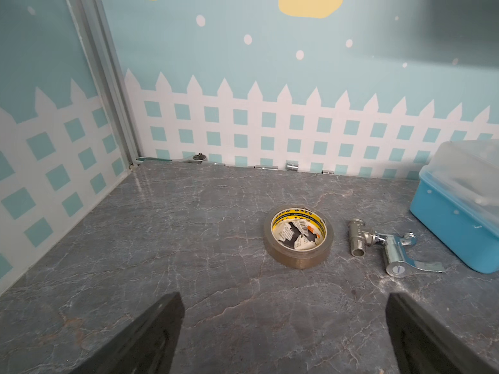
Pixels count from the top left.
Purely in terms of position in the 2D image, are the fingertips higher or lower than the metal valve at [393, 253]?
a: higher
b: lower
b

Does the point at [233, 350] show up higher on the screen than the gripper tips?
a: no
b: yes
a

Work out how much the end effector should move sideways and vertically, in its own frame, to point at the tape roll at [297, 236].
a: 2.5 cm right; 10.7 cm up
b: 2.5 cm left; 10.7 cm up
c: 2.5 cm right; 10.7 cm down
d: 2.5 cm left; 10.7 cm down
c

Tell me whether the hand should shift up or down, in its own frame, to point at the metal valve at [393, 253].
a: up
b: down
b

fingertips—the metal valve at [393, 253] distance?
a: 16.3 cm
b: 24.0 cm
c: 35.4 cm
b

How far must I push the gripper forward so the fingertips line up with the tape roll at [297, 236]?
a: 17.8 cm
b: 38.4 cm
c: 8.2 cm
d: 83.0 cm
a

